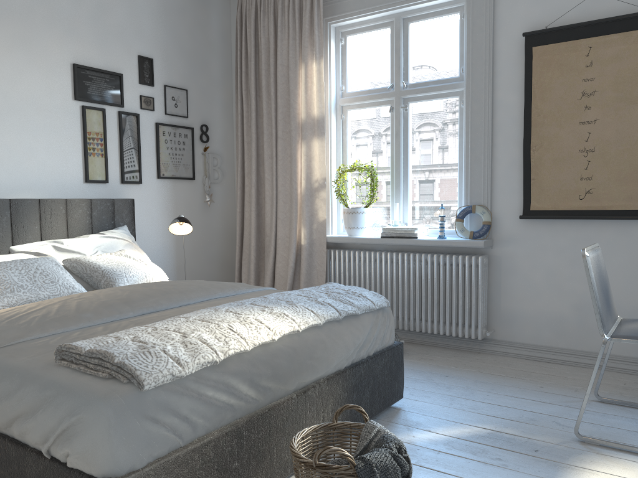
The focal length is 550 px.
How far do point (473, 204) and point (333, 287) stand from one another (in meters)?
1.44

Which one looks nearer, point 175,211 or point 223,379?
point 223,379

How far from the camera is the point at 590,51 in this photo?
10.4ft

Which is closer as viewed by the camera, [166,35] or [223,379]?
[223,379]

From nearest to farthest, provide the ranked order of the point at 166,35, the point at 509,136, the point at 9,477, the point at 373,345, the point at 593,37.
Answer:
the point at 9,477 → the point at 373,345 → the point at 593,37 → the point at 509,136 → the point at 166,35

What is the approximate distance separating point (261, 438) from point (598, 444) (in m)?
1.41

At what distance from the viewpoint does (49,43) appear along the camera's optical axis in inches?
135

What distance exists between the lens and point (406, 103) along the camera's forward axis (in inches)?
157

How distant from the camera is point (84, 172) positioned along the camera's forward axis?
3656 millimetres

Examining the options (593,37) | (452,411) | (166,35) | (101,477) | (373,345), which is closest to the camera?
(101,477)

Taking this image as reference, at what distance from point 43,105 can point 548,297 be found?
11.0 ft

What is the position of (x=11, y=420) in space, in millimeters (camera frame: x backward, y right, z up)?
(-1590, -885, -494)

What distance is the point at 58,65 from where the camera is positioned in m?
3.48

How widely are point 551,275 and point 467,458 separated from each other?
167 centimetres

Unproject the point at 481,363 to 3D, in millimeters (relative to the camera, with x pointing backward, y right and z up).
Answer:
(-3403, 1000, -707)

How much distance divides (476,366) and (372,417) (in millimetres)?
1131

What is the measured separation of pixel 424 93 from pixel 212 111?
178 cm

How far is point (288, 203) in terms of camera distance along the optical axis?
13.9 feet

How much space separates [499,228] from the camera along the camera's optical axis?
358 centimetres

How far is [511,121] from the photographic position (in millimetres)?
3486

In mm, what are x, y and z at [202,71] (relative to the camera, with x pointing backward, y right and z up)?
(-4483, -948, 1445)

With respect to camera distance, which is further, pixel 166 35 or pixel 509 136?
pixel 166 35

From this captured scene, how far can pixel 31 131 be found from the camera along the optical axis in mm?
3357
